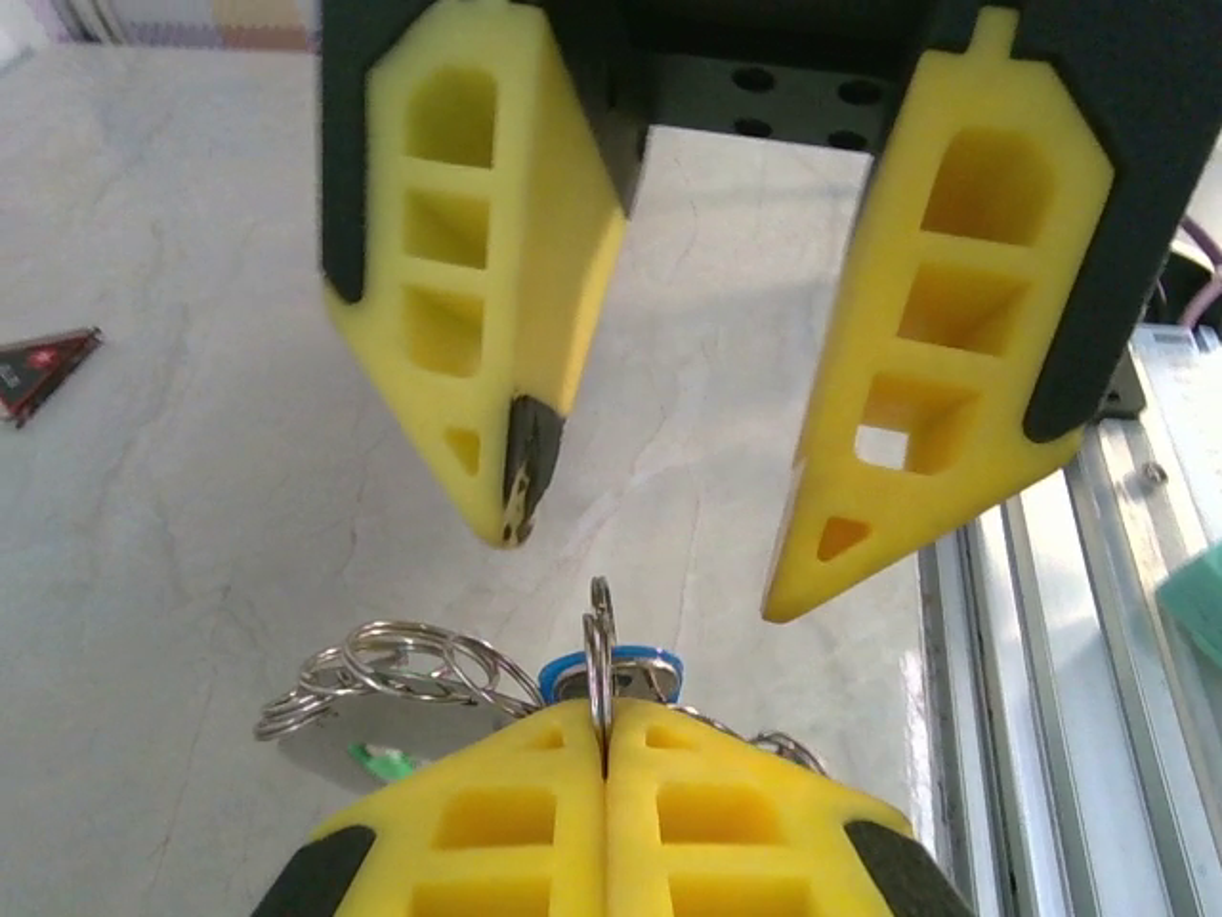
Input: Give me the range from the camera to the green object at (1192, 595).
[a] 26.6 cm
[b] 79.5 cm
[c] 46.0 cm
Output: a
